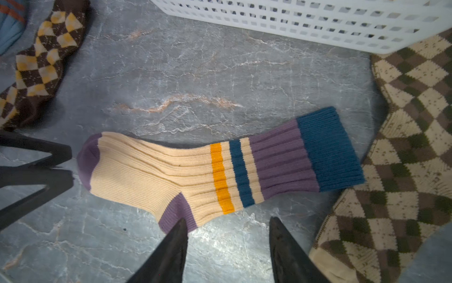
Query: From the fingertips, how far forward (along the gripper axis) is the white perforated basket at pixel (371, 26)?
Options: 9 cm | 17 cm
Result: 9 cm
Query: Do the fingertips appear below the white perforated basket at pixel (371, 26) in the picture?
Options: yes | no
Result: yes
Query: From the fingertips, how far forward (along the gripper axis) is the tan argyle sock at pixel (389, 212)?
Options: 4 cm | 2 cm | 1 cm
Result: 4 cm
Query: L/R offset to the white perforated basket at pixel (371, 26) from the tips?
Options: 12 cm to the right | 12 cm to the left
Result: 12 cm to the right
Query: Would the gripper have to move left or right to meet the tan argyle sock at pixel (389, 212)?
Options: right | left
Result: right
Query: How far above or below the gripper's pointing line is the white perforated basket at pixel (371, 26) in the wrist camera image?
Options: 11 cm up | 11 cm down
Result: 11 cm up
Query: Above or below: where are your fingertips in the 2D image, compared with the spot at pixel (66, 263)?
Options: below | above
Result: above
